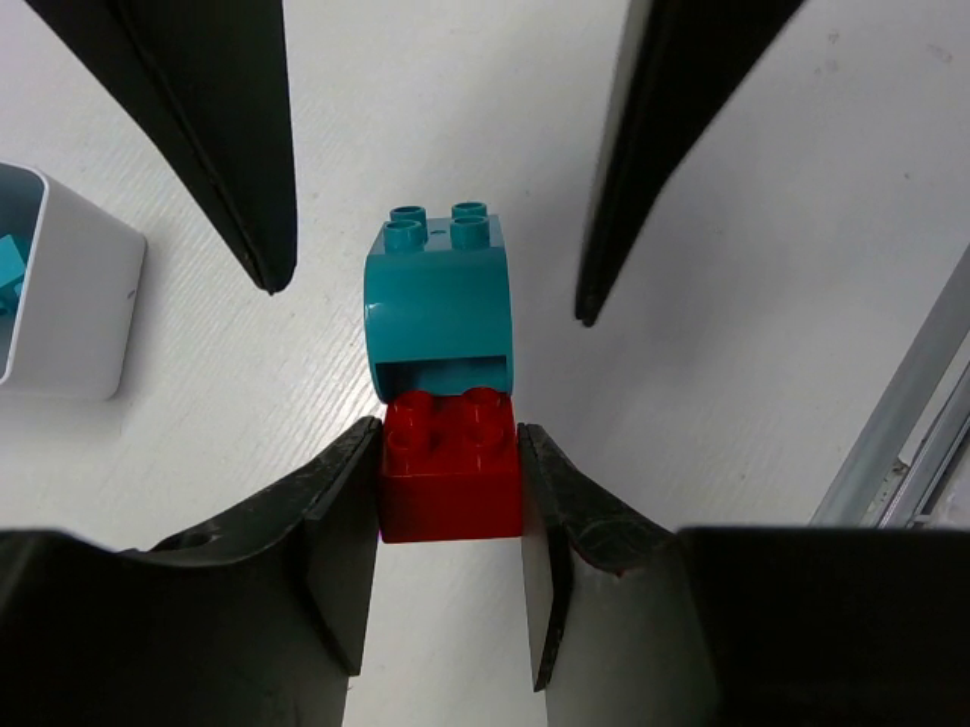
the teal lego near column 435, row 273 width estimate ... 31 millimeters
distance from the teal lego near column 435, row 273 to the red lego near column 449, row 485 ... 46 millimeters
sensor-to-red lego near column 449, row 485 distance ... 127 millimeters
max dimension of the teal lego near column 435, row 273 ... 46 millimeters
